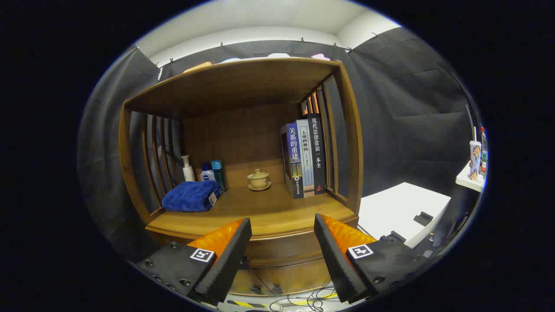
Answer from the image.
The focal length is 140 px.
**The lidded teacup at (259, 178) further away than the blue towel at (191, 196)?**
Yep.

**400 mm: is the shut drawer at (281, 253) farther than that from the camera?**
Nope.

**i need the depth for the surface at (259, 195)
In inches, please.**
19 in.

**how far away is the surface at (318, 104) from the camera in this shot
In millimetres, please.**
392 mm.

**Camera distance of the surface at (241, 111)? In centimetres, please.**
56 cm.

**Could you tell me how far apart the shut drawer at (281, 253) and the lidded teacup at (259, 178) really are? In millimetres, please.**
291 mm.

